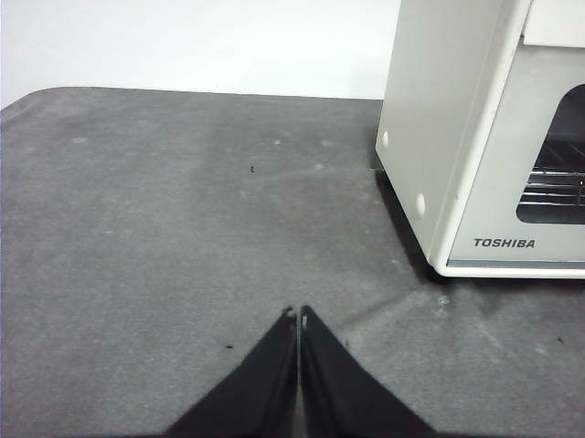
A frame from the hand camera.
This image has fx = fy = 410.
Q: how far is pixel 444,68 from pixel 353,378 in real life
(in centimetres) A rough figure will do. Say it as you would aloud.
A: twenty-four centimetres
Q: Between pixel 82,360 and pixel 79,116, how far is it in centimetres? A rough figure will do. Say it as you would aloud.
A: forty-three centimetres
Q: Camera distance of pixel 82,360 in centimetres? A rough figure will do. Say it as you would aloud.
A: twenty-four centimetres
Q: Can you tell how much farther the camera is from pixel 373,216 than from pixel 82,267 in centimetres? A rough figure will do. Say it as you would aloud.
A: eight centimetres
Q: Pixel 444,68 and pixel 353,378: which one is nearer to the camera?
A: pixel 353,378
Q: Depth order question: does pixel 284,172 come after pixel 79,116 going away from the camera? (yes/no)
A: no
